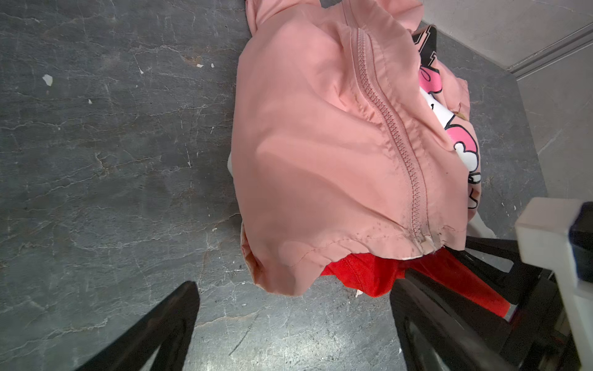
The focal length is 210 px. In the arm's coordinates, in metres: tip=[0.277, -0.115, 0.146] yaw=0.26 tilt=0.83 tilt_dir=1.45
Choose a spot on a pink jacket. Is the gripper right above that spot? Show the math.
Pink jacket: at (320, 144)
Spot straight below the gripper: (244, 267)
Error right in the picture ≈ 0.035 m
Error up in the picture ≈ 0.090 m
Picture right, in the arm's axes = (cos(yaw), sin(yaw)) = (cos(0.26), sin(0.26)) = (0.966, 0.257)
Picture up, in the arm's axes = (-sin(yaw), cos(yaw)) = (-0.257, 0.966)
Move = error right × picture right + error up × picture up = 0.035 × (0.966, 0.257) + 0.090 × (-0.257, 0.966) = (0.011, 0.096) m
New position = tip + move = (0.277, -0.115) + (0.011, 0.096) = (0.288, -0.019) m
Distance to move = √(0.011² + 0.096²) = 0.097 m
Lined up (within 0.02 m)? 0.097 ≥ 0.02, so no
